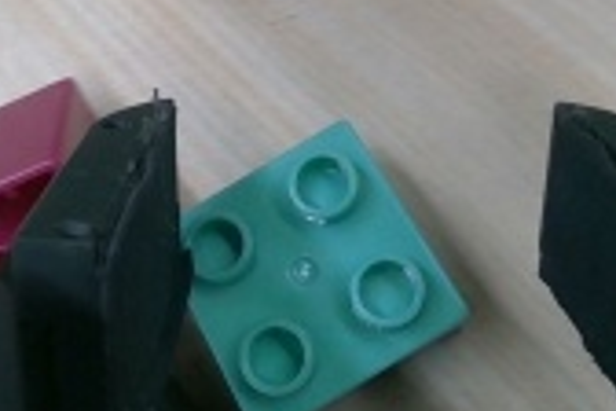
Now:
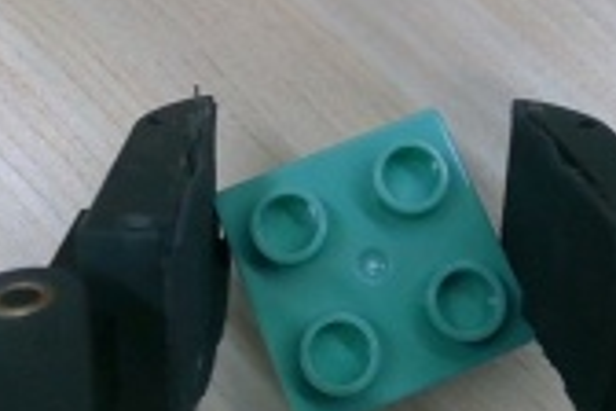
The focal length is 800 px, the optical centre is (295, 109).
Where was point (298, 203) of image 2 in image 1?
moved
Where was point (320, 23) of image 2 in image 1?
out of view
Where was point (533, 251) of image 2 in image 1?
on the gripper
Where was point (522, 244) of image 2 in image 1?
on the gripper
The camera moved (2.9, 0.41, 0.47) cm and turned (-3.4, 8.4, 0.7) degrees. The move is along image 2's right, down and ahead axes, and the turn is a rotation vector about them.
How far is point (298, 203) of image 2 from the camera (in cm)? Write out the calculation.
Match in image 1: it moved, so can't triangulate
Depth ≈ 9.3 cm
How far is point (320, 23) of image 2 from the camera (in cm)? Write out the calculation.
Match in image 1: out of view, so can't triangulate
Depth ≈ 12.8 cm
